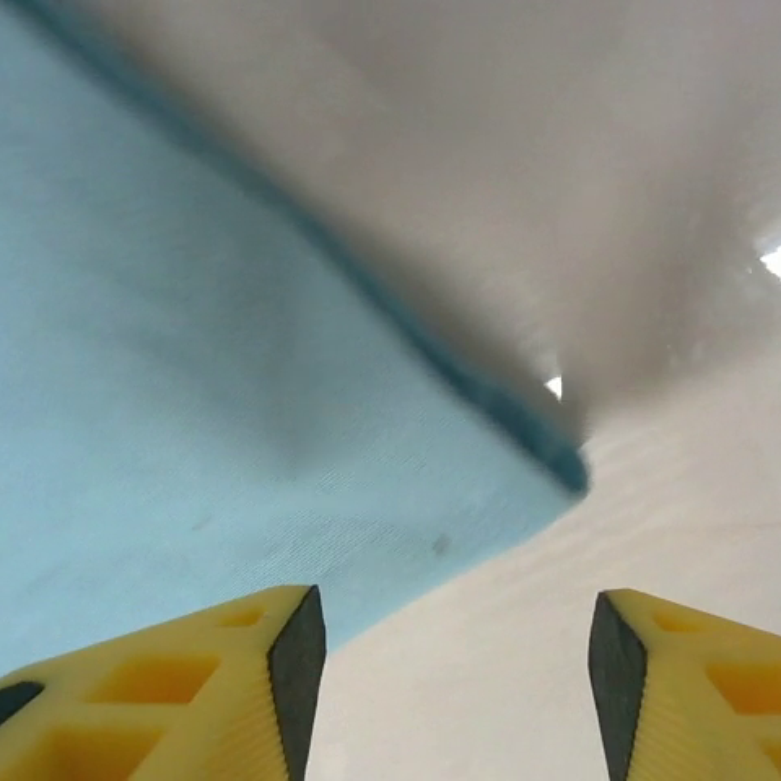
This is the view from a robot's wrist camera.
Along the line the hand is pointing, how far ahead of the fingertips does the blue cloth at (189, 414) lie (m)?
0.034 m
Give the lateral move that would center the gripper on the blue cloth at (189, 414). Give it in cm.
left by 5.0 cm
